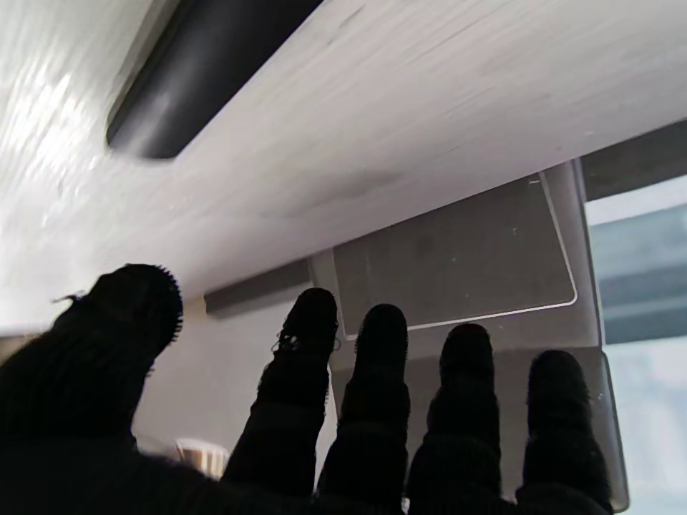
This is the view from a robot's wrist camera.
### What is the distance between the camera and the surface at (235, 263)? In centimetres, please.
Looks like 55.3 cm.

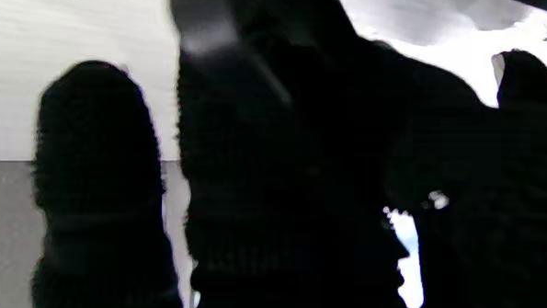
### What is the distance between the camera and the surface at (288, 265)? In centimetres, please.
Looks like 7.9 cm.

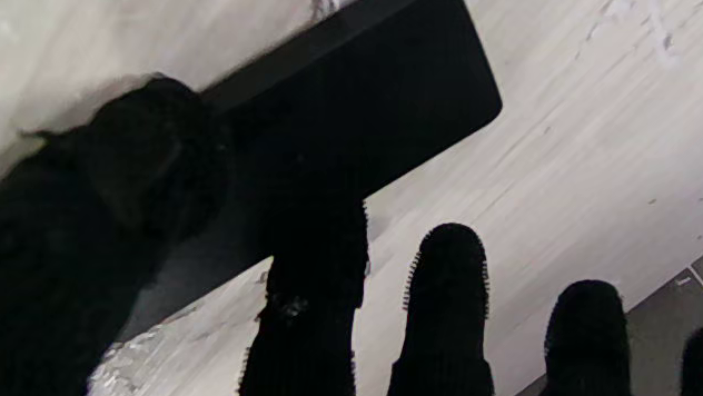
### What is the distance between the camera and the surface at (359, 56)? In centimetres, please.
Looks like 10.5 cm.

